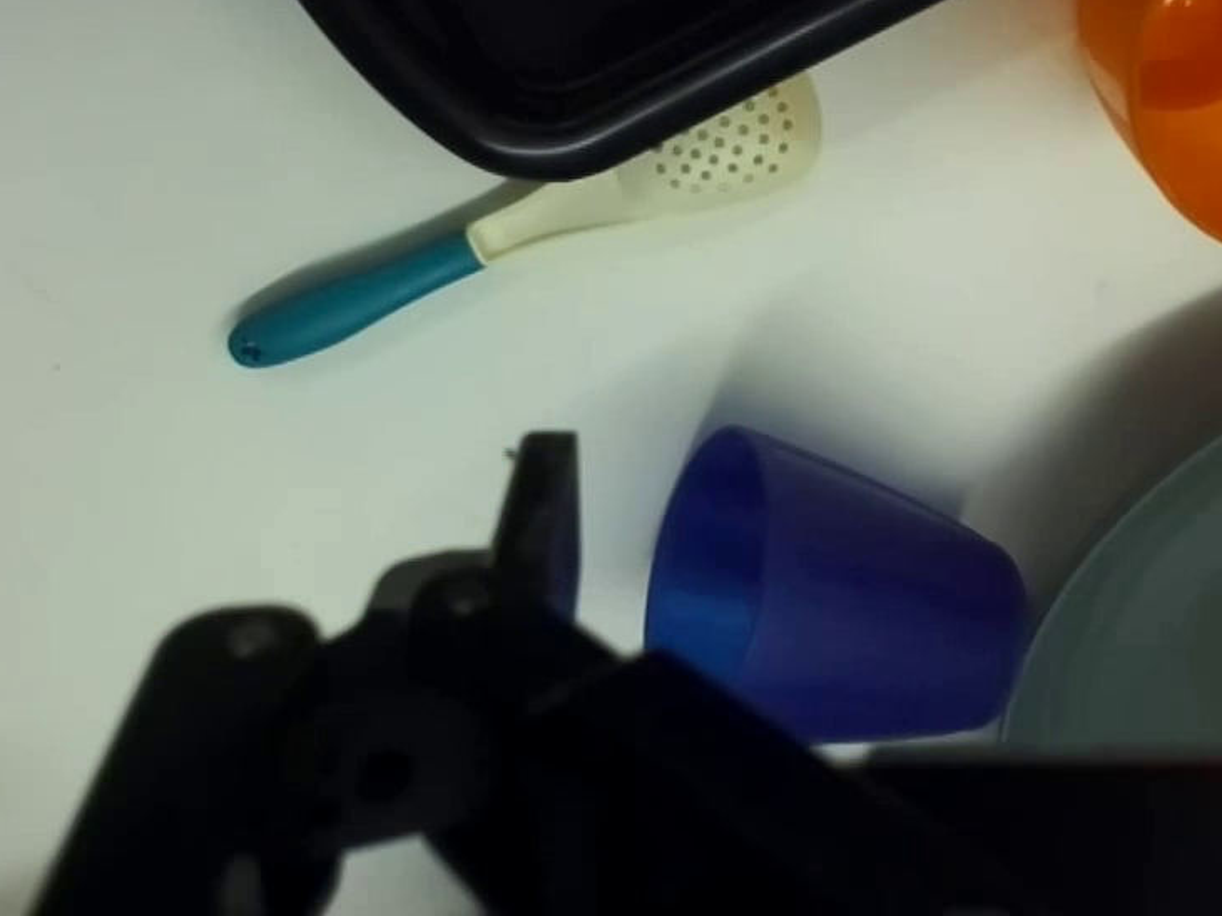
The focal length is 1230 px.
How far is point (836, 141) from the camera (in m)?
0.31
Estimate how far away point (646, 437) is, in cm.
33.6
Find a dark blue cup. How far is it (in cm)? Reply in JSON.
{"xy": [836, 600], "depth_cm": 27.8}
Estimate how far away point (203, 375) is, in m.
0.33
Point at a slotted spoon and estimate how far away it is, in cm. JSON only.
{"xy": [748, 149], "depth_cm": 29.4}
